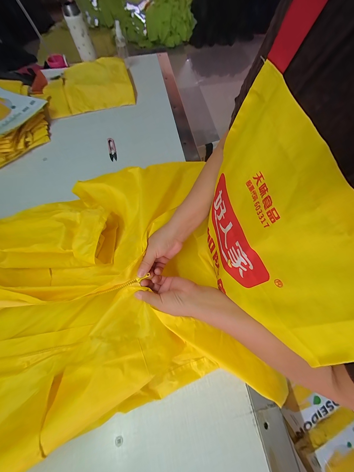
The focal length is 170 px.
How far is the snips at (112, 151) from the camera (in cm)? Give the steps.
Opposite edges: (109, 138), (113, 161)
Physical size ≈ 8.2 cm
Size in pixels = √((113 - 109)² + (161 - 138)²) = 23 px
Depth = focal length × physical size / size in pixels = 170 × 8.2 / 23 = 60.6 cm
